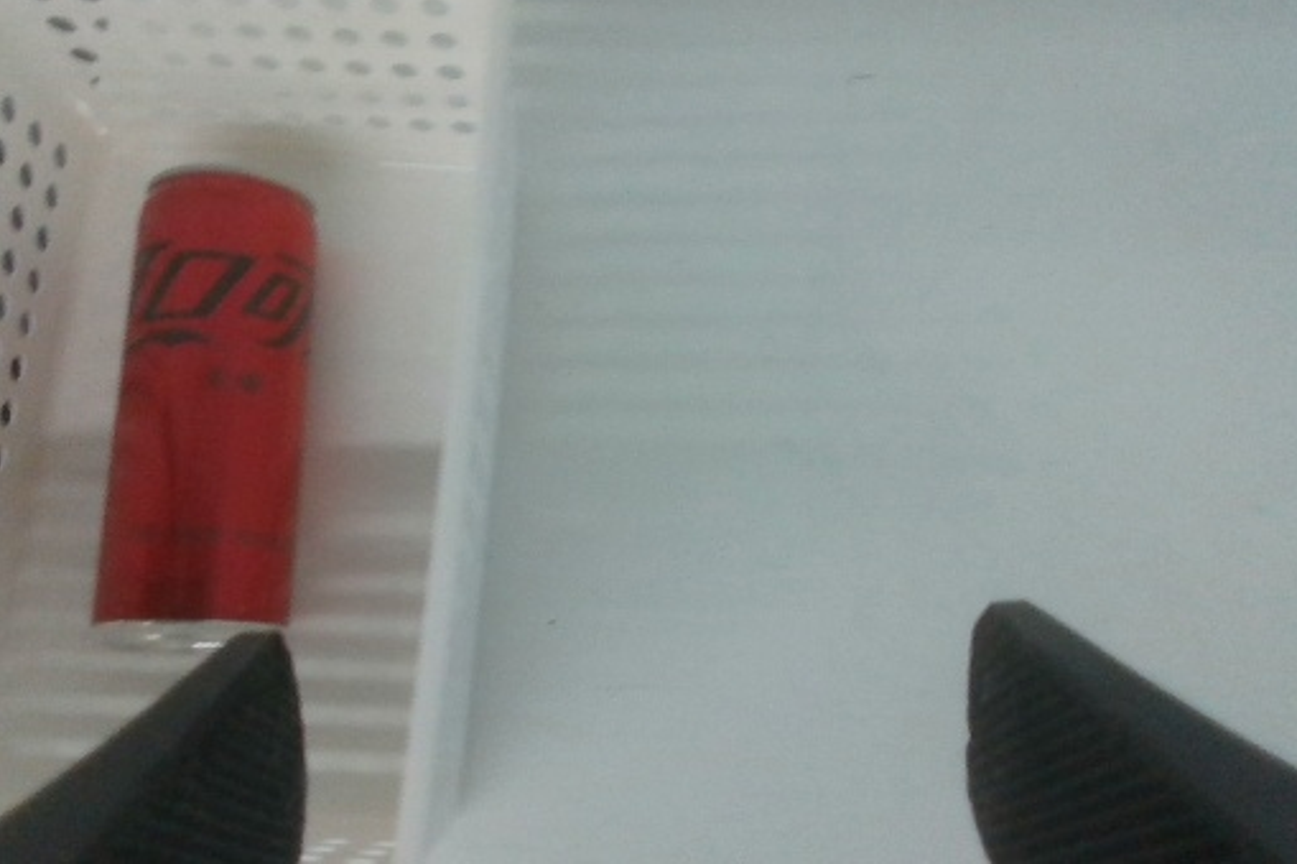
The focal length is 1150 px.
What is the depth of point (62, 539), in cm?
37.8
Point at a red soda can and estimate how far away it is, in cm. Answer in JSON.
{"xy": [202, 406], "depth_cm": 33.3}
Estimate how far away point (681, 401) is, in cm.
41.1
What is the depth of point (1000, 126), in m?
0.437
